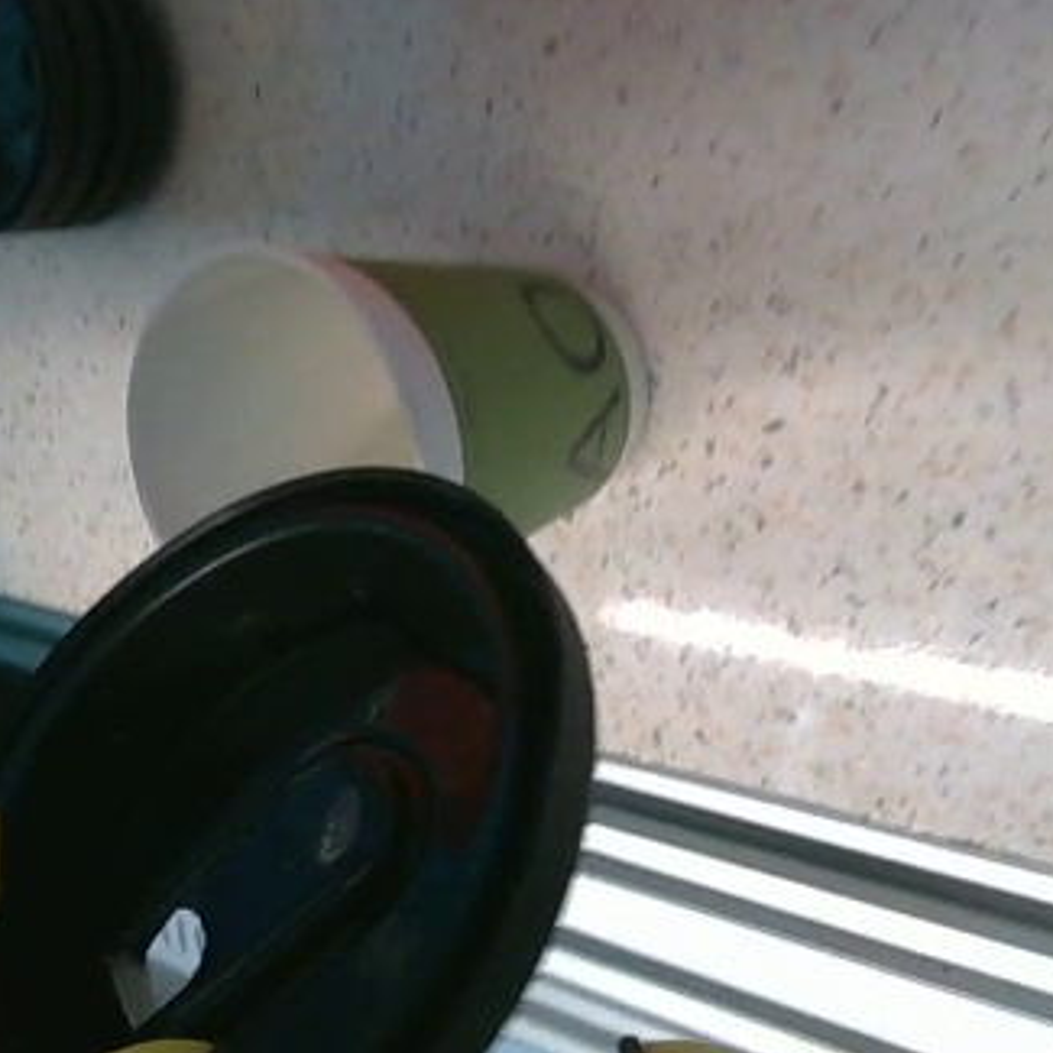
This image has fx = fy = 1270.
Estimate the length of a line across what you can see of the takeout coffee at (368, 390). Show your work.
Physical size ≈ 12.8 cm
Endpoints: (126, 397), (645, 383)
Size in the image = √((645 - 126)² + (397 - 383)²) = 519 px
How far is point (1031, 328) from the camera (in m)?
0.27
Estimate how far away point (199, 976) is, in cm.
14.9
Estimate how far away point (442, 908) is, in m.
0.12
